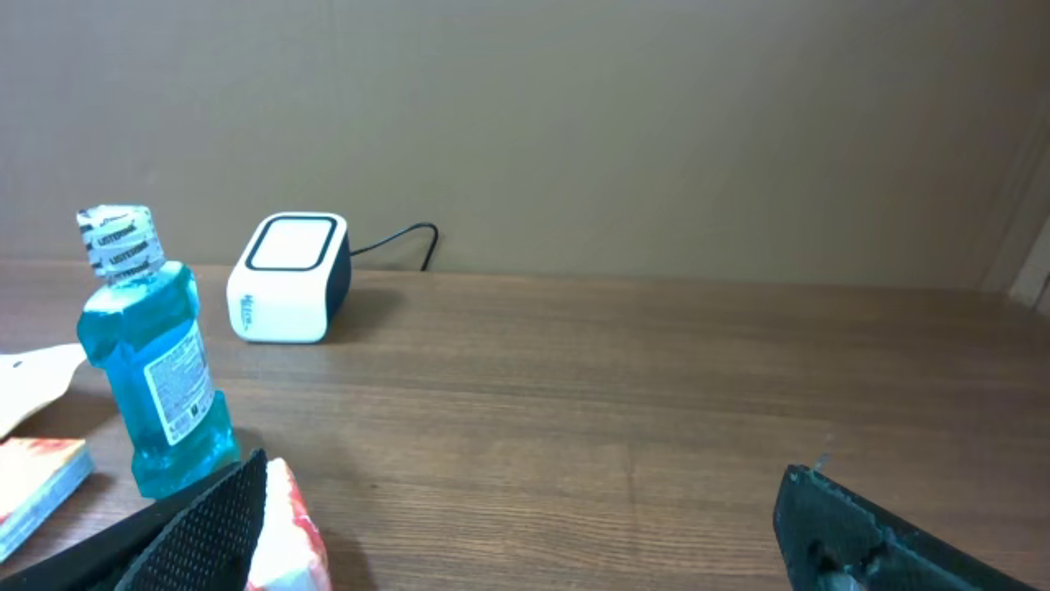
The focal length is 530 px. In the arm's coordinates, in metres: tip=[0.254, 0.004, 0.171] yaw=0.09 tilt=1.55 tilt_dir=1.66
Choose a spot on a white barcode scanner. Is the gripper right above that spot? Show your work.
White barcode scanner: pixel (289, 278)
Spot straight below the gripper: below the picture
Error right in the picture ~ -0.206 m
Error up in the picture ~ 0.359 m
Picture right, in the arm's axes = (cos(yaw), sin(yaw)) = (cos(0.09), sin(0.09)) = (0.996, 0.090)
Picture up, in the arm's axes = (-sin(yaw), cos(yaw)) = (-0.090, 0.996)
Move = error right * picture right + error up * picture up = -0.206 * (0.996, 0.090) + 0.359 * (-0.090, 0.996) = (-0.237, 0.339) m
Target = tip + move = (0.254, 0.004) + (-0.237, 0.339) = (0.017, 0.343) m
Length of the move = sqrt((-0.237)**2 + 0.339**2) = 0.414 m
Lined up (within 0.02 m)? 0.414 >= 0.02, so no
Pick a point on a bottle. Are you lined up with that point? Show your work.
Bottle: pixel (136, 327)
Spot straight below the gripper: below the picture
Error right in the picture ~ -0.199 m
Error up in the picture ~ 0.168 m
Picture right, in the arm's axes = (cos(yaw), sin(yaw)) = (cos(0.09), sin(0.09)) = (0.996, 0.090)
Picture up, in the arm's axes = (-sin(yaw), cos(yaw)) = (-0.090, 0.996)
Move = error right * picture right + error up * picture up = -0.199 * (0.996, 0.090) + 0.168 * (-0.090, 0.996) = (-0.213, 0.149) m
Target = tip + move = (0.254, 0.004) + (-0.213, 0.149) = (0.041, 0.153) m
Length of the move = sqrt((-0.213)**2 + 0.149**2) = 0.260 m
Lined up (within 0.02 m)? 0.260 >= 0.02, so no
